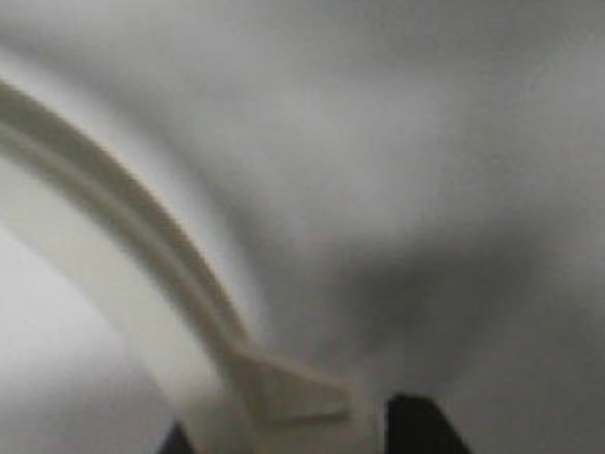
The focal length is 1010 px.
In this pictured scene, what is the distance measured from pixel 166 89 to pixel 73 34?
13 mm

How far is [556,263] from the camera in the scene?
0.130 meters

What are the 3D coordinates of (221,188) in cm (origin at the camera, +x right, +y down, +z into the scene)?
(-1.0, -0.5, 12.9)

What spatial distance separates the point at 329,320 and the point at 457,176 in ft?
0.082

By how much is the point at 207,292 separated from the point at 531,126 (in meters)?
0.048

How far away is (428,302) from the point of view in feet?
0.433

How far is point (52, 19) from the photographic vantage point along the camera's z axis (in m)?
0.124

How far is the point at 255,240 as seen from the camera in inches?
5.12

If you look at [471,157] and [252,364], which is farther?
[471,157]

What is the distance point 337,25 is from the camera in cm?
12.4

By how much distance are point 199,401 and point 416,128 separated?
47 mm

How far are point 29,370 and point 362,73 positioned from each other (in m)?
0.058

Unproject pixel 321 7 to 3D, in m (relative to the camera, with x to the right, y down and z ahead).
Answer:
(0.002, -0.027, 0.123)

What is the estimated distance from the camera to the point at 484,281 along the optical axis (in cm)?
13.1

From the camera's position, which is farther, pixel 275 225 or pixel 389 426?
pixel 275 225

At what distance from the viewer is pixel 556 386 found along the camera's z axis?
13.4 centimetres

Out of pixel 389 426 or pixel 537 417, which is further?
pixel 537 417

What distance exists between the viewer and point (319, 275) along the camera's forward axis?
0.131 m

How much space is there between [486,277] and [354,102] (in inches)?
1.12

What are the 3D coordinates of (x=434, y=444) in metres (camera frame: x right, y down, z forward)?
(0.013, 0.022, 0.102)

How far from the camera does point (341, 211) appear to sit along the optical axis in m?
0.129
